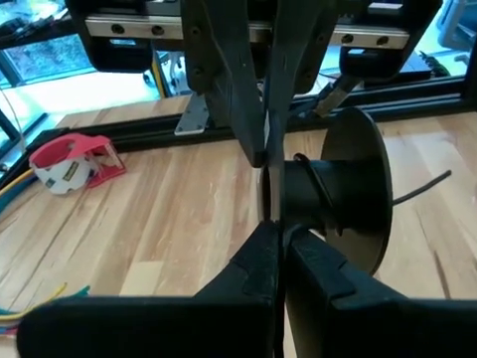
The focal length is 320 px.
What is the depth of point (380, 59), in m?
0.200
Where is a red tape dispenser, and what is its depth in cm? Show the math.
Position in the image: (71, 164)
Edge pixels: (40, 179), (111, 145)
Span in pixels = √((111 − 40)² + (179 − 145)²) = 79 px
Real span ≈ 12.0 cm
Distance = focal length × real span / span in pixels = 320 × 12.0 / 79 = 48.6 cm
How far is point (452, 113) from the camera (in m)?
0.460
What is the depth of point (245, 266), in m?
0.071
